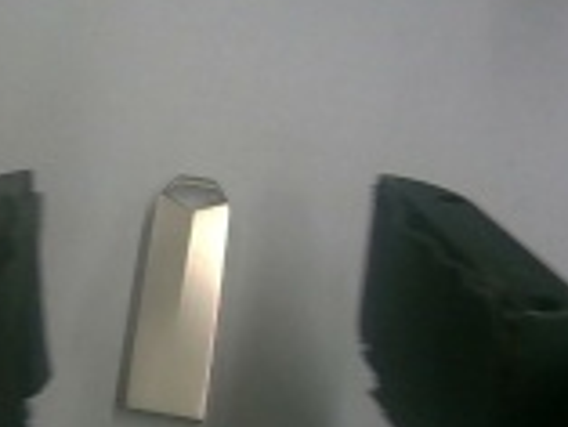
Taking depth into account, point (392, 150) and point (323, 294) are three centimetres apart.
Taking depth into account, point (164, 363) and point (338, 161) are five centimetres apart.
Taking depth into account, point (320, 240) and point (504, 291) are six centimetres apart.
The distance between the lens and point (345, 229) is thirteen centimetres.
